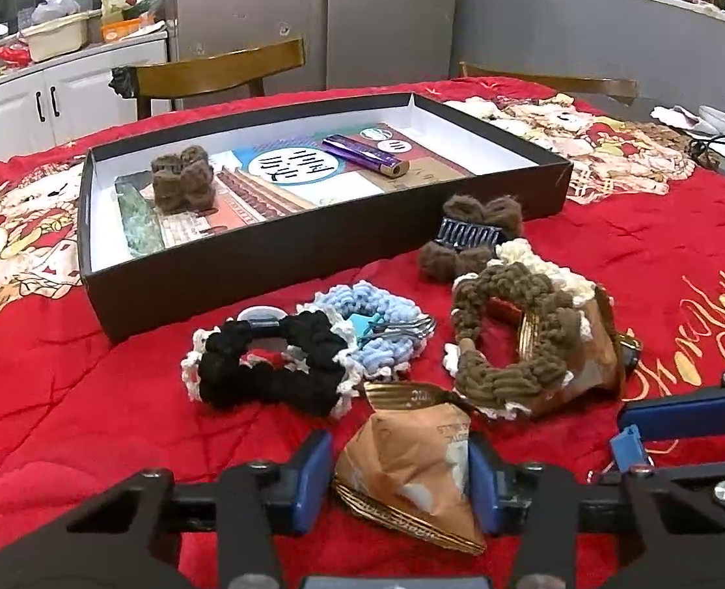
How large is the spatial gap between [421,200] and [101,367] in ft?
0.63

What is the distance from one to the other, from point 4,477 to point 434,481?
176 mm

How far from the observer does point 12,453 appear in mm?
163

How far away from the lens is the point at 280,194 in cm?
34.0

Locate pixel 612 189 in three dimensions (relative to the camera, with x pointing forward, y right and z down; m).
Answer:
(0.388, 0.221, -0.097)

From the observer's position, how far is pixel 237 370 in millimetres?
180

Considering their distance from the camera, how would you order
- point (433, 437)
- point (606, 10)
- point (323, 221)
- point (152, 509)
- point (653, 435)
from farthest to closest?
1. point (606, 10)
2. point (323, 221)
3. point (653, 435)
4. point (433, 437)
5. point (152, 509)

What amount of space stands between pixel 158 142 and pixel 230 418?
28.8 cm

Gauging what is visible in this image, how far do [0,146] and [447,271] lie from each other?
5.894 ft

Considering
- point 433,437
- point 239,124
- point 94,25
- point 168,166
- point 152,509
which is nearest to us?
point 152,509

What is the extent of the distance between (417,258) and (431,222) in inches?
0.93

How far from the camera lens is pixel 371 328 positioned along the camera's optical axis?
217 millimetres

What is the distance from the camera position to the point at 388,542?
14.4 cm

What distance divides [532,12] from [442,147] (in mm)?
1188

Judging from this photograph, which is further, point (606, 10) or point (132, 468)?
point (606, 10)

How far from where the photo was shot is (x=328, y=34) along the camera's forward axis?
135.0 cm

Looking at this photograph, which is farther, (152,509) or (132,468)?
(132,468)

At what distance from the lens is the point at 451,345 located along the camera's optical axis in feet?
0.70

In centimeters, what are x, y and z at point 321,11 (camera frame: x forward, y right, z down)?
(129.8, -13.7, -86.0)

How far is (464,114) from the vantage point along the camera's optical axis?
41.8 centimetres

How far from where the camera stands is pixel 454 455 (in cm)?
13.1

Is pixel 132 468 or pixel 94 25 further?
pixel 94 25

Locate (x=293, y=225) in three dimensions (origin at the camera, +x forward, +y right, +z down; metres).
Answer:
(0.242, -0.035, -0.035)
